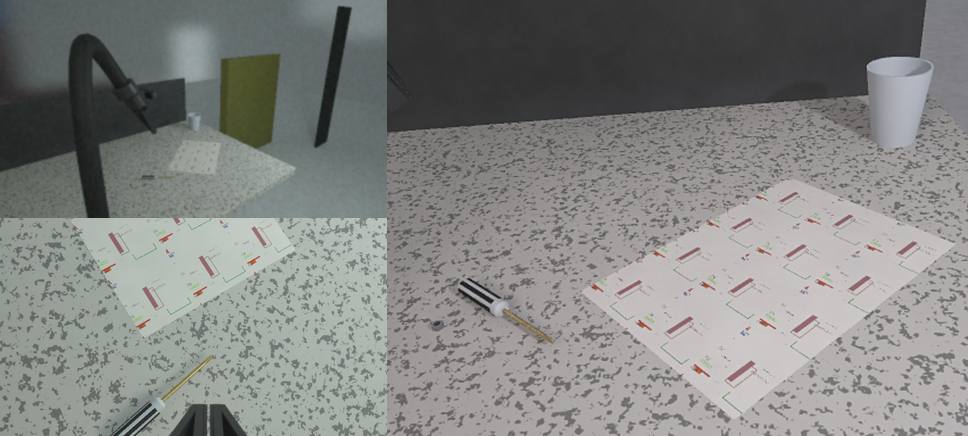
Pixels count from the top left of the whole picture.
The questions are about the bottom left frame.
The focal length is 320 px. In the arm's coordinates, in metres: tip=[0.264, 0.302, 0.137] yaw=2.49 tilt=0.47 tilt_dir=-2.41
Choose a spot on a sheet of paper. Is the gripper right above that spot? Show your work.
Sheet of paper: at (173, 242)
Going straight down, the gripper lands at: (188, 411)
Error right in the picture ≈ -0.022 m
Error up in the picture ≈ 0.195 m
Picture right, in the arm's axes = (cos(yaw), sin(yaw)) = (cos(2.49), sin(2.49)) = (-0.795, 0.606)
Picture up, in the arm's axes = (-sin(yaw), cos(yaw)) = (-0.606, -0.795)
Move = error right × picture right + error up × picture up = -0.022 × (-0.795, 0.606) + 0.195 × (-0.606, -0.795) = (-0.101, -0.168) m
New position = tip + move = (0.264, 0.302) + (-0.101, -0.168) = (0.163, 0.134) m
Length of the move = √((-0.101)² + (-0.168)²) = 0.196 m
Lined up (within 0.02 m)? 0.196 ≥ 0.02, so no
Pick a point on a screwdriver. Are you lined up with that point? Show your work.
Screwdriver: at (145, 414)
Going straight down, the gripper lands at: (188, 411)
Error right in the picture ≈ -0.045 m
Error up in the picture ≈ -0.003 m
Picture right, in the arm's axes = (cos(yaw), sin(yaw)) = (cos(2.49), sin(2.49)) = (-0.795, 0.606)
Picture up, in the arm's axes = (-sin(yaw), cos(yaw)) = (-0.606, -0.795)
Move = error right × picture right + error up × picture up = -0.045 × (-0.795, 0.606) + (-0.003) × (-0.606, -0.795) = (0.038, -0.025) m
New position = tip + move = (0.264, 0.302) + (0.038, -0.025) = (0.302, 0.277) m
Length of the move = √(0.038² + (-0.025)²) = 0.045 m
Lined up (within 0.02 m)? 0.045 ≥ 0.02, so no
